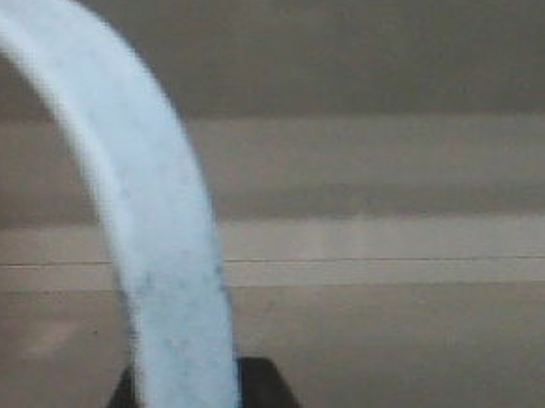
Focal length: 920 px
Taking 20 centimeters as the threshold, is point 308,392 beyond it from the camera? Write 1 for yes and 0 for no.
Answer:
1
Camera distance of the pale blue swing handle near 150,268? Roughly is fine. Tell me briefly.
Answer:
About 9 centimeters.
What distance separates point 6,249 from the camera? Roughly is fine. Tell me briefly.
Answer:
Depth: 63 centimeters.
Estimate the true distance between the pale blue swing handle near 150,268 and point 17,375. Roughly is fine. Tell me briefly.
Answer:
My estimate is 47 centimeters.
Depth ordering question: point 17,375 in front of point 538,96 relative to the camera? Write 1 for yes and 0 for no.
Answer:
1
